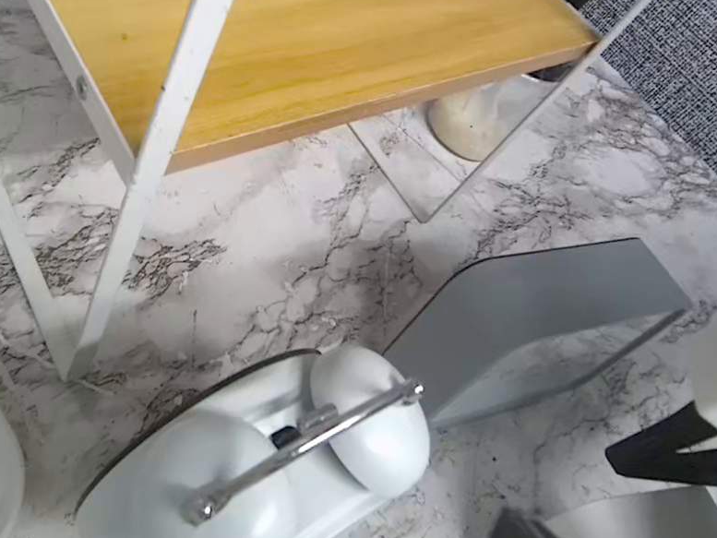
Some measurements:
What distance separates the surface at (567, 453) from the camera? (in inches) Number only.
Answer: 17
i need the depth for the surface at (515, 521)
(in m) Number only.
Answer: 0.10
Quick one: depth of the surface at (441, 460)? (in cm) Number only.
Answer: 38
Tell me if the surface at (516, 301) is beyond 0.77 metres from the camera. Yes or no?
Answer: no
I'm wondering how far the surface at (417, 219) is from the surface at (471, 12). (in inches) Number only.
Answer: 7
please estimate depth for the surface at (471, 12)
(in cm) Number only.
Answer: 32
